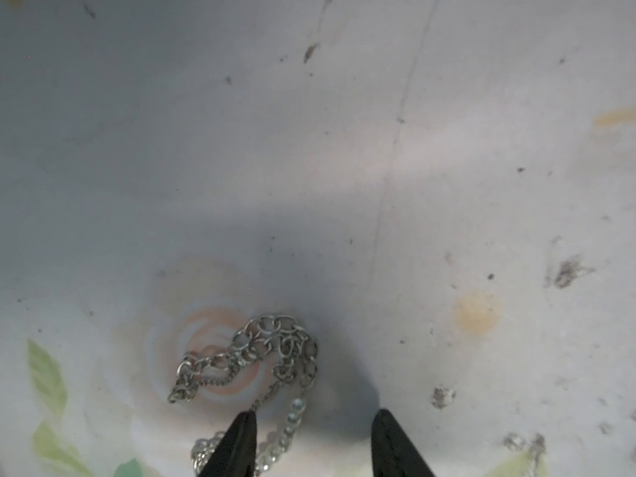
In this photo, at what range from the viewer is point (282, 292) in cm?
9.0

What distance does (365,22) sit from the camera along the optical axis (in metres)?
0.074

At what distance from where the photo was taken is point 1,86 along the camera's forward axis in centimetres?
9.1

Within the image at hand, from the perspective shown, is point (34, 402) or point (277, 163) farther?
point (34, 402)

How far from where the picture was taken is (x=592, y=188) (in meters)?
0.074

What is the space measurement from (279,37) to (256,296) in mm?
67

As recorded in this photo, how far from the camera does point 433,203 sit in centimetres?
7.9

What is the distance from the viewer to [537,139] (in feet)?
0.241

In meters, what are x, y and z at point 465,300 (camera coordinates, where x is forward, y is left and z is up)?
(0.083, -0.041, -0.016)

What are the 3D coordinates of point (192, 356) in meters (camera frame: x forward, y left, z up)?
(0.099, 0.043, -0.037)

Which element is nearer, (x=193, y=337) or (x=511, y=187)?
(x=511, y=187)

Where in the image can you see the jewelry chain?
[262, 353]

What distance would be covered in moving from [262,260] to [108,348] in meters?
0.067

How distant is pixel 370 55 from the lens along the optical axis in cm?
7.5

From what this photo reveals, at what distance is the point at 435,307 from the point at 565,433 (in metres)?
0.051

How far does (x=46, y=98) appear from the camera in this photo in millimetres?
90

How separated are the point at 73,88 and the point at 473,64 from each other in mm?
111
